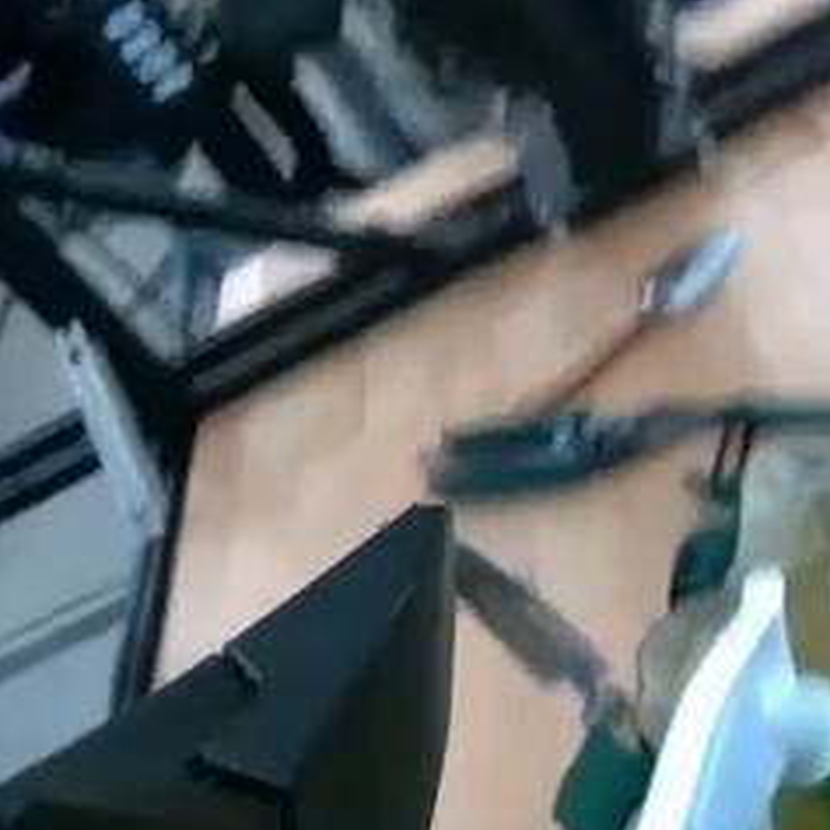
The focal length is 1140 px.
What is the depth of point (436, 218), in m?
0.808
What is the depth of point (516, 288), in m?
0.733
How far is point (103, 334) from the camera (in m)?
0.764
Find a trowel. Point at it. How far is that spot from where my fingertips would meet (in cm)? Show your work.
Where the fingertips would meet: pixel (662, 560), depth ≈ 10.9 cm
Trowel: pixel (684, 281), depth ≈ 65.1 cm
Ahead = object depth − fingertip depth = 65.1 − 10.9 = 54.2 cm
Right of the fingertips ≈ 6.6 cm
Down from the fingertips ≈ -6.7 cm
Straight-line distance = √(ahead² + right² + down²) = √(54.2² + 6.6² + (-6.7)²) = 55.0 cm
